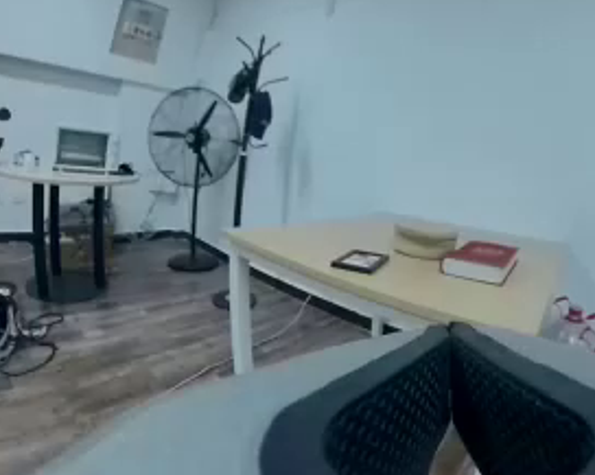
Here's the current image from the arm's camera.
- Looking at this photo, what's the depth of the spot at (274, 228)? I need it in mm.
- About 1216 mm.
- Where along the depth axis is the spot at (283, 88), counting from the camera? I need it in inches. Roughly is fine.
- About 92 in.
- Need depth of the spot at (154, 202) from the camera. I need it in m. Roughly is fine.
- About 3.36 m.
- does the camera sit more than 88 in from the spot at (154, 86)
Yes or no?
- Yes.
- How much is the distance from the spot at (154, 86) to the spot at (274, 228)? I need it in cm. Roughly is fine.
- About 259 cm.
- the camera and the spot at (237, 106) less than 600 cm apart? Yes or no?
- Yes.
